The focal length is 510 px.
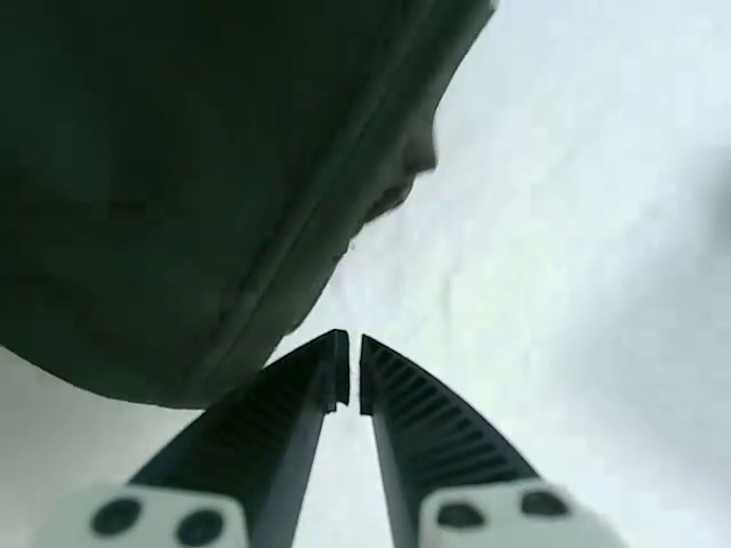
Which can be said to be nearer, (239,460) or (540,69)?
(239,460)

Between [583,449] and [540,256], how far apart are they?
2.92 inches

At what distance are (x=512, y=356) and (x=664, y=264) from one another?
58 mm

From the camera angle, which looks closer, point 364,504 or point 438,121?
point 438,121

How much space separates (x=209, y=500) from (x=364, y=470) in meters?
0.121

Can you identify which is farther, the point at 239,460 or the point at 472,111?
the point at 472,111

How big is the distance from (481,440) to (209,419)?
0.051m

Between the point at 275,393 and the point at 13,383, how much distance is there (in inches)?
4.94

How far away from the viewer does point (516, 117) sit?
6.22 inches

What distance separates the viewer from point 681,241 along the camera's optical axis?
0.169 m

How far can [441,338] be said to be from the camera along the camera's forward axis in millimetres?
175

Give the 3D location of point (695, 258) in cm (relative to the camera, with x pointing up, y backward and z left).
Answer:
(0.5, -17.1, -10.5)

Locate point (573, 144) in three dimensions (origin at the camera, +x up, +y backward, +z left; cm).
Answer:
(4.0, -16.0, -6.1)

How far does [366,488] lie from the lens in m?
0.188

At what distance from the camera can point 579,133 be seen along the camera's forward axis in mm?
160

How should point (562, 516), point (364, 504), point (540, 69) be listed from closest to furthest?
point (562, 516), point (540, 69), point (364, 504)

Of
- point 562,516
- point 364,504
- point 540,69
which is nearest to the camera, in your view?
point 562,516

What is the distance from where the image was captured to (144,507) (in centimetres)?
7.2

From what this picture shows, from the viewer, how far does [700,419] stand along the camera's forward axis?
18.5 centimetres

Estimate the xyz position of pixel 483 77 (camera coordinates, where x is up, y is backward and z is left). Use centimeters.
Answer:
(5.9, -15.5, -3.2)

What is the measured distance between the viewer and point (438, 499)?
0.076 meters

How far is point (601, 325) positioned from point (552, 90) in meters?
0.079

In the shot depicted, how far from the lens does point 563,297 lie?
173 mm
